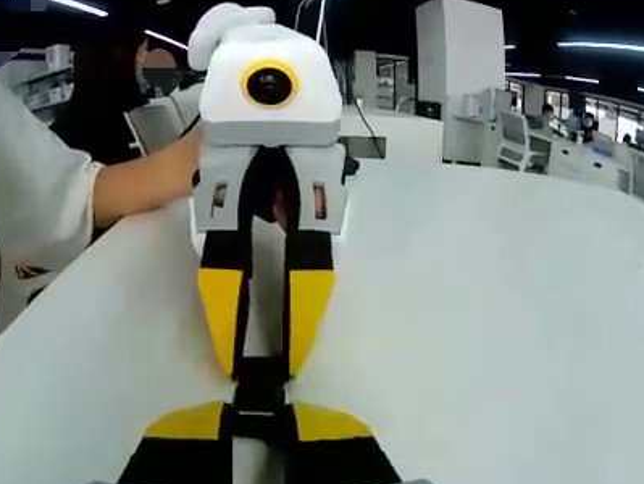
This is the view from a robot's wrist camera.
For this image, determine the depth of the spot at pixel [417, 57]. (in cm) 478.3 cm
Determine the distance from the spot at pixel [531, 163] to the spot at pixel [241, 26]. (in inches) 136.9 in
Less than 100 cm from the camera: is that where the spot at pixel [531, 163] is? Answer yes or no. no
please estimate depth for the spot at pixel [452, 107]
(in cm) 426.3 cm
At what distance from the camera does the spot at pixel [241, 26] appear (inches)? 6.3 in
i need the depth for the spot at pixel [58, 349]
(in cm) 13.8 cm
